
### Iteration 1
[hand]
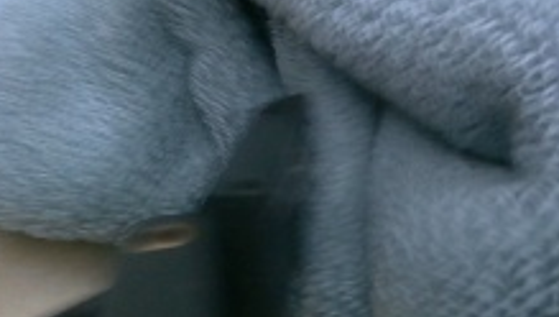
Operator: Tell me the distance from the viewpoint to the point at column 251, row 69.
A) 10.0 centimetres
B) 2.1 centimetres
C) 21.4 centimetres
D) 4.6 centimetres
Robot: A) 10.0 centimetres
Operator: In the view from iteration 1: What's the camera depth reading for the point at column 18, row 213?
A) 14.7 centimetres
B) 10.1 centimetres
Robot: B) 10.1 centimetres

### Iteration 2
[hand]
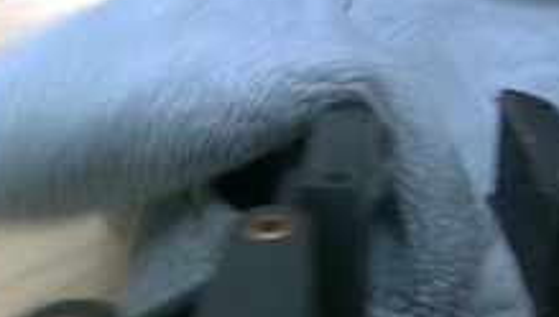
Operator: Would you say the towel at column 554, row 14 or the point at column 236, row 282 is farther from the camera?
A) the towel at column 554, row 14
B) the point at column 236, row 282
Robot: A) the towel at column 554, row 14
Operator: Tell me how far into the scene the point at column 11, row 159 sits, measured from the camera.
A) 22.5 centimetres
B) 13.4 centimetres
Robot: B) 13.4 centimetres

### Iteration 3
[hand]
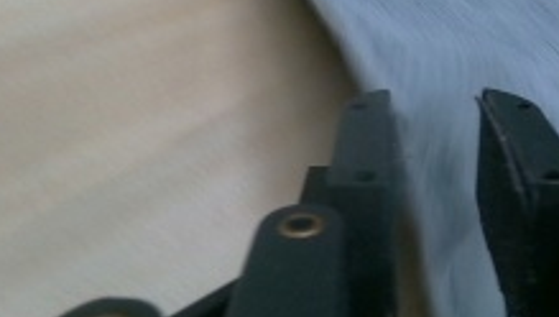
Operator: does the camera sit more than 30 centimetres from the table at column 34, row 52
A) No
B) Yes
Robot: A) No
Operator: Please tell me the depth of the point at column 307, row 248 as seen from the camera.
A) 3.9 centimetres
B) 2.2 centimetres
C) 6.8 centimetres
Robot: C) 6.8 centimetres

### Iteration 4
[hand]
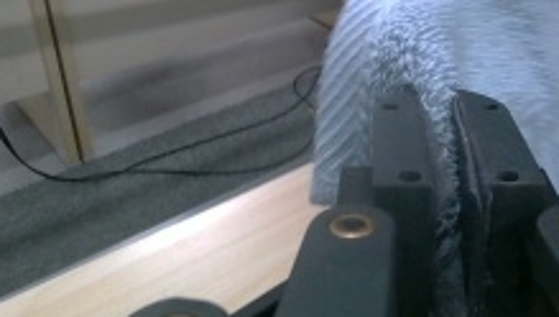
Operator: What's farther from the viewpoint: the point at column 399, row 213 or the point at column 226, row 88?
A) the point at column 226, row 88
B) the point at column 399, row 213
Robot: A) the point at column 226, row 88
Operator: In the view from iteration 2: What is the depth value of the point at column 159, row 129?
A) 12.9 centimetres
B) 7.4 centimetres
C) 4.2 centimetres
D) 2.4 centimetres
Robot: A) 12.9 centimetres

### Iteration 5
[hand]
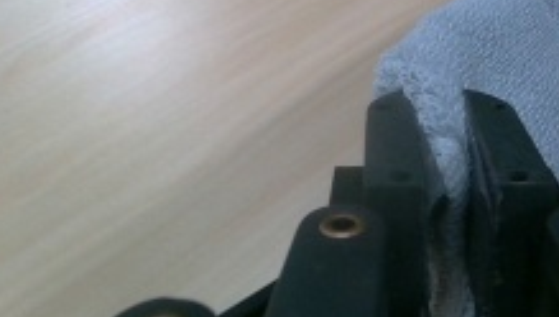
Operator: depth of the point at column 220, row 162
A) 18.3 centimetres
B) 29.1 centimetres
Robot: B) 29.1 centimetres
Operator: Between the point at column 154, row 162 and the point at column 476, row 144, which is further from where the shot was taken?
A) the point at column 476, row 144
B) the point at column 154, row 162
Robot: B) the point at column 154, row 162
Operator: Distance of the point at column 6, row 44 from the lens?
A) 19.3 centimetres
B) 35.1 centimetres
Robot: B) 35.1 centimetres
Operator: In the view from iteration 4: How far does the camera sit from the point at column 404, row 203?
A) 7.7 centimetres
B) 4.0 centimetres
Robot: A) 7.7 centimetres
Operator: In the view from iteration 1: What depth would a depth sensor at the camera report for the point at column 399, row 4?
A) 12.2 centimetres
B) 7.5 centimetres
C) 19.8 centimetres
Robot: B) 7.5 centimetres
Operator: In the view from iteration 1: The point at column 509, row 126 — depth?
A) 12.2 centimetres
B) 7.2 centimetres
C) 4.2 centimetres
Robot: B) 7.2 centimetres
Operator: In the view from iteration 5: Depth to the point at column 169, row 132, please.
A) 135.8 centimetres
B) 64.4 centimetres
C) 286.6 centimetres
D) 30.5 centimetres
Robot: D) 30.5 centimetres
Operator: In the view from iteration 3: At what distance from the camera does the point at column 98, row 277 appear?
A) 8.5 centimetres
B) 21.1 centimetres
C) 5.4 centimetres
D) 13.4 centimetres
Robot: D) 13.4 centimetres
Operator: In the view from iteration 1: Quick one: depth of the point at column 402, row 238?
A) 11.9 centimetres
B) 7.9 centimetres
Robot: B) 7.9 centimetres
